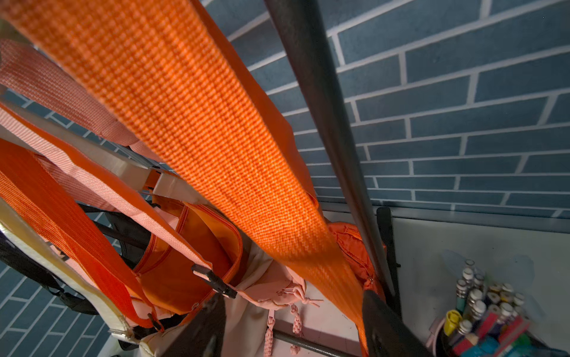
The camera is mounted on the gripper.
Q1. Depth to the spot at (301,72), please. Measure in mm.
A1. 75 mm

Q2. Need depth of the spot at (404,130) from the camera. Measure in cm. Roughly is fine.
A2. 29 cm

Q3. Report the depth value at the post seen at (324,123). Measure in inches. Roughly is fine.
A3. 4 in

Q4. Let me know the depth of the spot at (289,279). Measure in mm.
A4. 378 mm

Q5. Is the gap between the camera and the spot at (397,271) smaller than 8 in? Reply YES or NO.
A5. NO

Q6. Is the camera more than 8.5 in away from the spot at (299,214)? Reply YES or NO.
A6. NO

